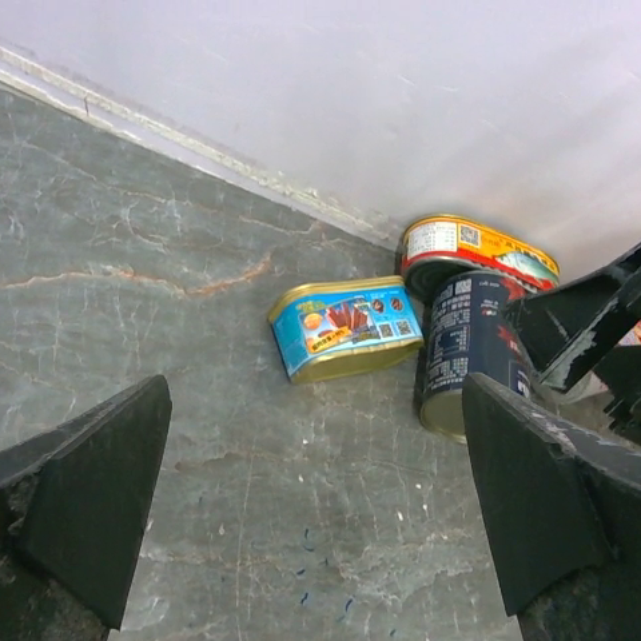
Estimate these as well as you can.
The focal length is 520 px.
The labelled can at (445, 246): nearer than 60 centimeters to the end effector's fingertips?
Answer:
Yes
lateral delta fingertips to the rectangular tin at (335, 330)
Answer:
Right by 12 millimeters
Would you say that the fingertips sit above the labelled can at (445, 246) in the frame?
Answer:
No
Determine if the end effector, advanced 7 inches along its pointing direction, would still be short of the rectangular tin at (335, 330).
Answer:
No
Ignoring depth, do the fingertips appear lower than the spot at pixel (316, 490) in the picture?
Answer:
No
